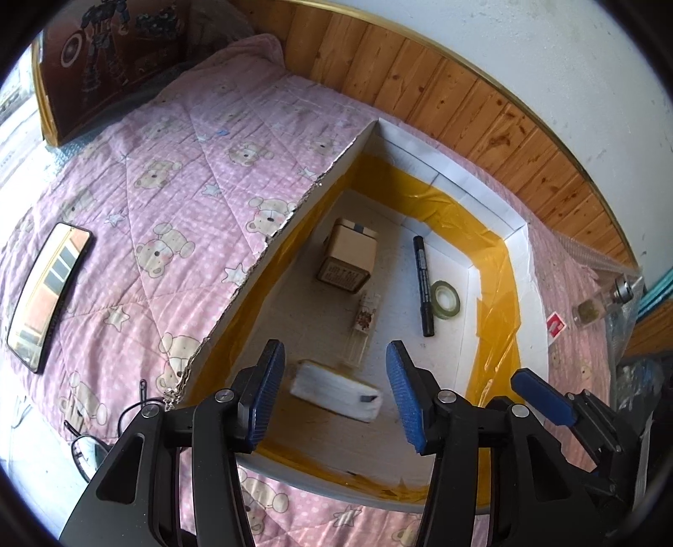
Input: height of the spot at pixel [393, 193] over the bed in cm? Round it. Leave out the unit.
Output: 4
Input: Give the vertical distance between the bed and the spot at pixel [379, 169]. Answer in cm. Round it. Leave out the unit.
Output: 6
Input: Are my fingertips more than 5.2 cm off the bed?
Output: Yes.
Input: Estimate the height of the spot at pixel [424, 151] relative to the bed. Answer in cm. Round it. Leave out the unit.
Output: 11
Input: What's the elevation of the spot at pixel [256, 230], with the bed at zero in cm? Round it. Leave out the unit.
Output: 0
